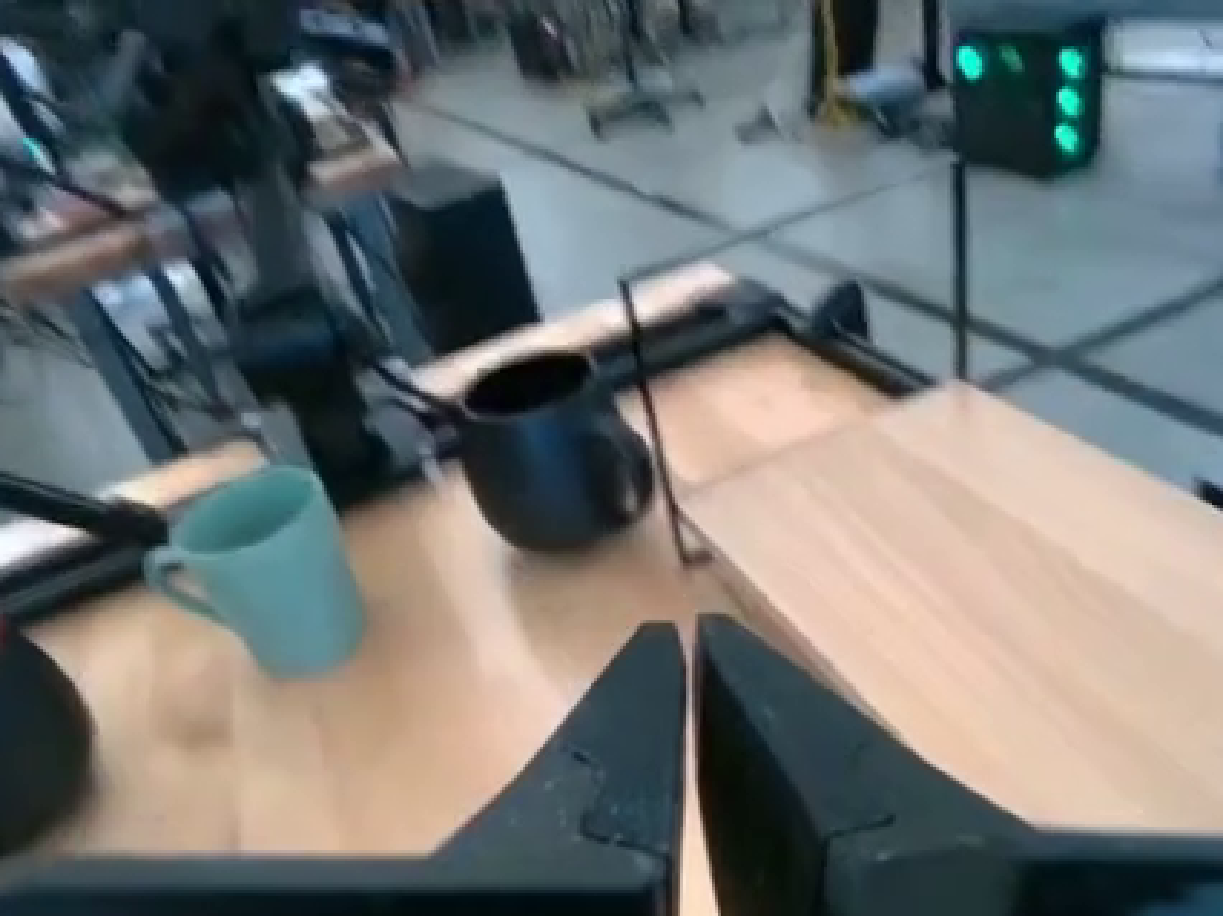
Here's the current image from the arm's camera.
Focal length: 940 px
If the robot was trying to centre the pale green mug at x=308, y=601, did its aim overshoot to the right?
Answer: Yes
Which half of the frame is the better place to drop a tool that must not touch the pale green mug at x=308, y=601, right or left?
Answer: Right
